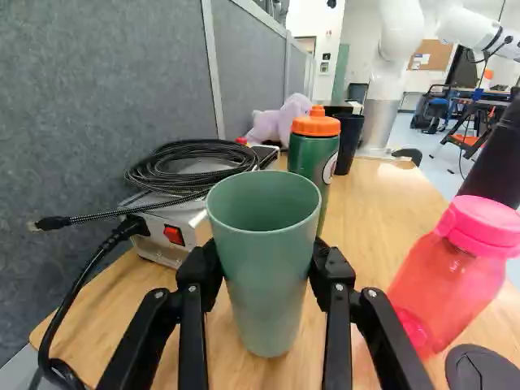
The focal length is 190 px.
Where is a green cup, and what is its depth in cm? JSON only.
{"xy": [264, 211], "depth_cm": 16.4}
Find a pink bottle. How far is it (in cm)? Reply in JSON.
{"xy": [450, 276], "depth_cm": 14.6}
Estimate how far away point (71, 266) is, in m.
0.289
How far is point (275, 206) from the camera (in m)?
0.161
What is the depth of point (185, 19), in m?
0.410
